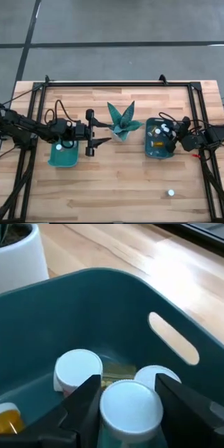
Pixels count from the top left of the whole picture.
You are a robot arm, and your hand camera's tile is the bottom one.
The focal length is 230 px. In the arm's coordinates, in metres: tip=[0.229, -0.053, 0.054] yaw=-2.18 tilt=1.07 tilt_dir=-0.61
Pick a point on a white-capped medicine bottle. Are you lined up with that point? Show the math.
White-capped medicine bottle: pixel (130, 408)
Where the gripper would land if it went straight down: (133, 385)
Offset right in the image ≈ -0.003 m
Offset up in the image ≈ -0.018 m
Image right, in the arm's axes = (cos(yaw), sin(yaw)) = (cos(-2.18), sin(-2.18)) = (-0.572, -0.820)
Image up, in the arm's axes = (-sin(yaw), cos(yaw)) = (0.820, -0.572)
Move = offset right × image right + offset up × image up = -0.003 × (-0.572, -0.820) + (-0.018) × (0.820, -0.572) = (-0.013, 0.013) m
Target = tip + move = (0.229, -0.053) + (-0.013, 0.013) = (0.216, -0.040) m
Distance to move = √((-0.013)² + 0.013²) = 0.018 m
Lined up (within 0.02 m)? 0.018 < 0.02, so yes
